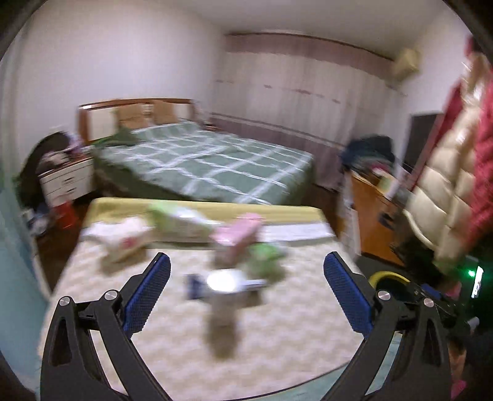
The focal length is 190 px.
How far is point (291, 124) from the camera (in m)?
2.953
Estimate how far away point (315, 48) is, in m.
2.219
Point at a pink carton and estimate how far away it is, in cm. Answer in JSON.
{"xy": [231, 238], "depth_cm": 34.3}
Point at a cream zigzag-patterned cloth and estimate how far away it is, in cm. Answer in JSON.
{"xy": [298, 336], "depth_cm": 23.1}
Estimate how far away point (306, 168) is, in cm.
177.4
